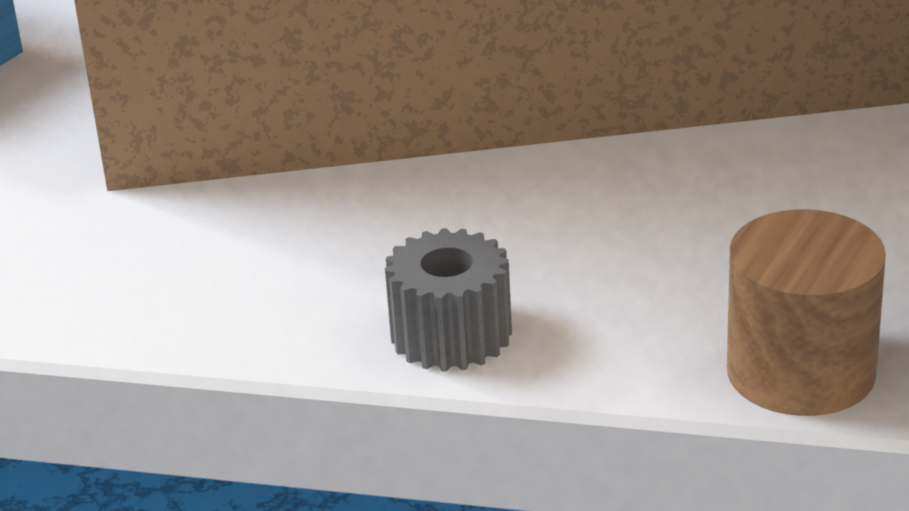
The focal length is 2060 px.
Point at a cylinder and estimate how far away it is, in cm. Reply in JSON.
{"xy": [804, 311], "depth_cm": 42.3}
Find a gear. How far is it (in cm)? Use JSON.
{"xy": [449, 299], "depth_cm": 44.9}
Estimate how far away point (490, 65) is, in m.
0.522
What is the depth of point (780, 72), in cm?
53.4
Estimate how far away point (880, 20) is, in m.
0.529
